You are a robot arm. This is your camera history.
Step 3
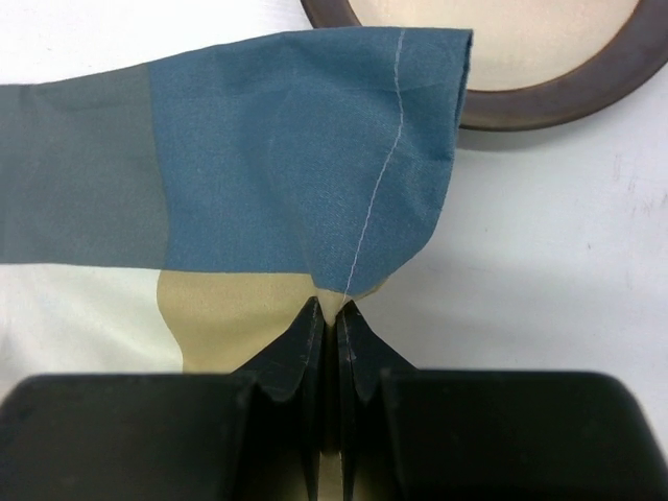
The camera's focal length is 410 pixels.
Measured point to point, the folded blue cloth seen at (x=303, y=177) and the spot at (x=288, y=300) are 5.6 centimetres apart.
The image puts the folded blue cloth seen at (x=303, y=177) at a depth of 18.6 centimetres.
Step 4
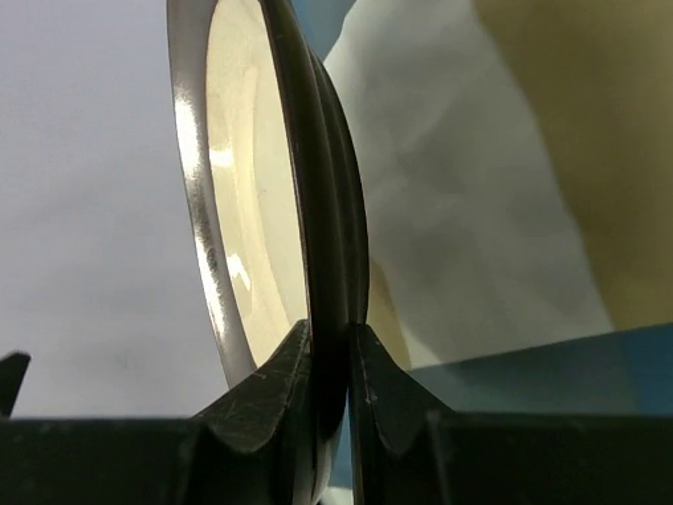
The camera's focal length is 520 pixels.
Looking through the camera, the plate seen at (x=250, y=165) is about 26.7 centimetres away.
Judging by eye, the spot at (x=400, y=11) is 24.8 centimetres from the camera.
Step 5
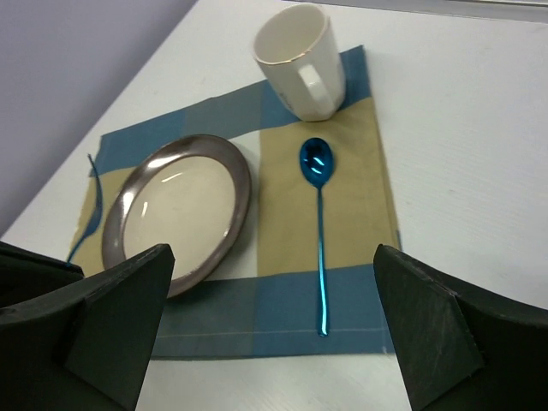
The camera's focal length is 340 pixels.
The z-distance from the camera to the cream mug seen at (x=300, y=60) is 32.3 centimetres.
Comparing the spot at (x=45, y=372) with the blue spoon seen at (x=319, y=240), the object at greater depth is the blue spoon seen at (x=319, y=240).
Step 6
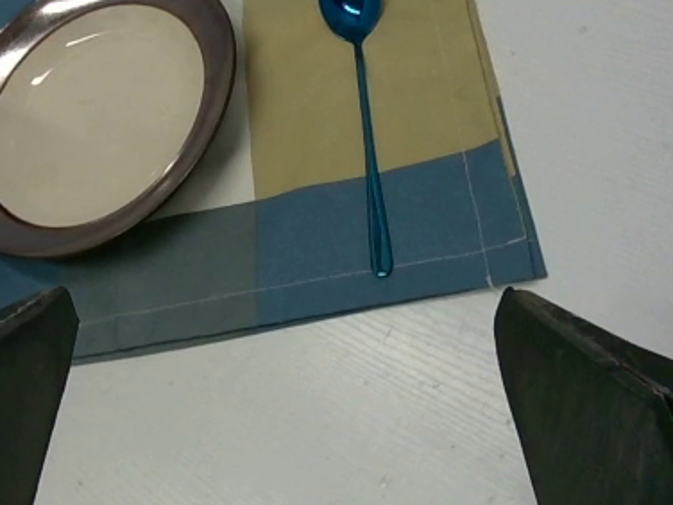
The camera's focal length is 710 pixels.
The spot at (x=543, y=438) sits 12.6 centimetres from the camera.
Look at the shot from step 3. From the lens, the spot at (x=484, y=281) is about 23.9 centimetres away.
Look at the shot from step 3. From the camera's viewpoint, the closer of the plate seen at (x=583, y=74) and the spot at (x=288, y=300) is the spot at (x=288, y=300).
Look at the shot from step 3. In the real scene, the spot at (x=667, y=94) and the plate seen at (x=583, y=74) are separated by 6.2 centimetres, point to point.
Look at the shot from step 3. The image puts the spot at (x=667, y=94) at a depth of 23.8 centimetres.
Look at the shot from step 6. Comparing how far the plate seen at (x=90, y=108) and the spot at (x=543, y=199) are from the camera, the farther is the plate seen at (x=90, y=108).
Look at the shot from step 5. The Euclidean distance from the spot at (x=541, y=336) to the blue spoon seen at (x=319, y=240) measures 29.3 centimetres.
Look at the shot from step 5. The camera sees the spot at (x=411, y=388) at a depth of 10.8 centimetres.
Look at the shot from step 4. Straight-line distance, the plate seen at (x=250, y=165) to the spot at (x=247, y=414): 20.3 centimetres.
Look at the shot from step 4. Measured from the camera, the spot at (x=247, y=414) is 7.9 centimetres away.
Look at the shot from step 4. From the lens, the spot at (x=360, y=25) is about 28.2 centimetres away.
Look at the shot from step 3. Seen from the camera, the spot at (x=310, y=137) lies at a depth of 19.2 centimetres.
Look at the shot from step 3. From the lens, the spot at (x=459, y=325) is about 23.9 centimetres away.
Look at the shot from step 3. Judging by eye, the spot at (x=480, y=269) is 24.0 centimetres from the camera.
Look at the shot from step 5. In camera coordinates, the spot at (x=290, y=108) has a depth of 40.3 centimetres.
